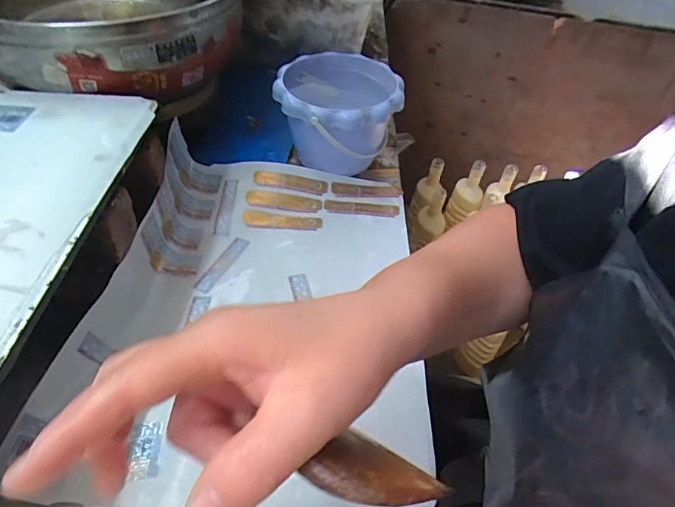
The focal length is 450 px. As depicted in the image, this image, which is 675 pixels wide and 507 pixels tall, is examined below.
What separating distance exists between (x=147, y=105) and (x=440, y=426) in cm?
40.8

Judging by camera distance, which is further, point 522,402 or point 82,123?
point 82,123

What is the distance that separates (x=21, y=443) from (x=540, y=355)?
34.9 cm

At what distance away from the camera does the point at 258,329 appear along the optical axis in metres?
0.18

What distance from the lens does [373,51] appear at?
878mm

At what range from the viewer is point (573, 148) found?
54.92 inches

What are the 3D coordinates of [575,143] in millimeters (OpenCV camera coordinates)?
(721, -334, 1375)

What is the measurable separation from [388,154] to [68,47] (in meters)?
0.39

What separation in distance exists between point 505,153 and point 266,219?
1090 mm

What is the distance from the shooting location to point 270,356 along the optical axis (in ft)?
0.57

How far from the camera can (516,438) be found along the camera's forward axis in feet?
0.78

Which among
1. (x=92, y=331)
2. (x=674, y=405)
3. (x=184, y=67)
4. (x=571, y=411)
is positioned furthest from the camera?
(x=184, y=67)

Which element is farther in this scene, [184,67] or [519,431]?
[184,67]

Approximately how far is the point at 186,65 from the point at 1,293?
0.30 metres

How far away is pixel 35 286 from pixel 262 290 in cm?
20.9

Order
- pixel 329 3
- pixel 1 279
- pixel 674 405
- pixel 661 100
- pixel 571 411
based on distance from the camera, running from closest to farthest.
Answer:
1. pixel 674 405
2. pixel 571 411
3. pixel 1 279
4. pixel 329 3
5. pixel 661 100

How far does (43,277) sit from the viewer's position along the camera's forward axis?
305 millimetres

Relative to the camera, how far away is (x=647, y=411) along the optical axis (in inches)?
7.49

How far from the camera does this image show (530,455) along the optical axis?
226 millimetres

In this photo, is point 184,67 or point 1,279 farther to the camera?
point 184,67

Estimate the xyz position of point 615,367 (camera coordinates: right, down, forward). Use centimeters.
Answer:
(12.7, 5.2, 20.7)

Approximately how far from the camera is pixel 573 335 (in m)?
0.23

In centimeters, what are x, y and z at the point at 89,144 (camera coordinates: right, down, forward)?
(-22.0, -9.7, 40.2)
